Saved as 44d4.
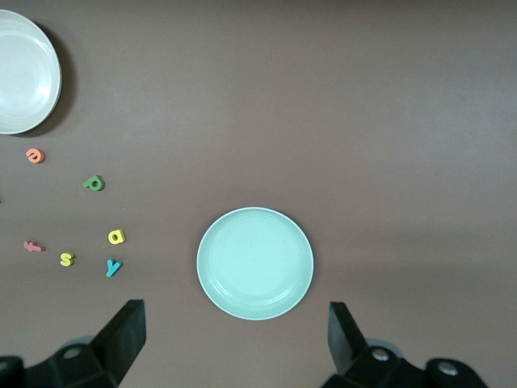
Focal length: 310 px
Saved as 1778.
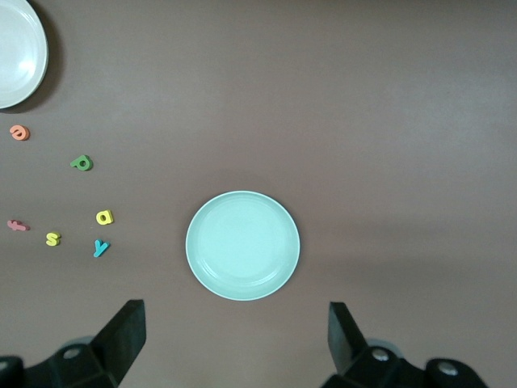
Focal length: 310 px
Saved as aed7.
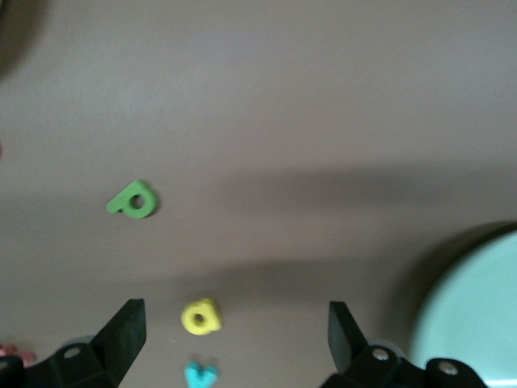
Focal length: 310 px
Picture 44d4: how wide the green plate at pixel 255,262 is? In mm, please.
I'd say 201 mm.
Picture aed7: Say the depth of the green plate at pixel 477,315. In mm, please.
Somewhere near 234 mm.
